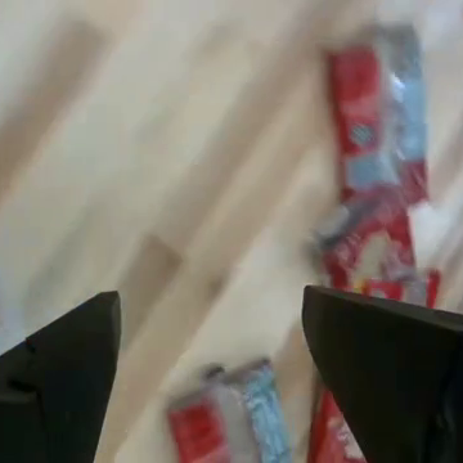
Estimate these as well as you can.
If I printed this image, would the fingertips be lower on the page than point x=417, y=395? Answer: No.
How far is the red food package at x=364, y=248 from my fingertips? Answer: Approximately 33.8 centimeters.
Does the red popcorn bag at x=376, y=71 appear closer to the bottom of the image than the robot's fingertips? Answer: No.
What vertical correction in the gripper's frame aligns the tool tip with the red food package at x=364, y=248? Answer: Down: 9.3 centimeters.
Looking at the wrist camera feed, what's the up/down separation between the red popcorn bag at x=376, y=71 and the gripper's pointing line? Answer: Up: 6.7 centimeters.
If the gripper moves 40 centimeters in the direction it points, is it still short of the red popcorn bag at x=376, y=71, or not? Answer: No.
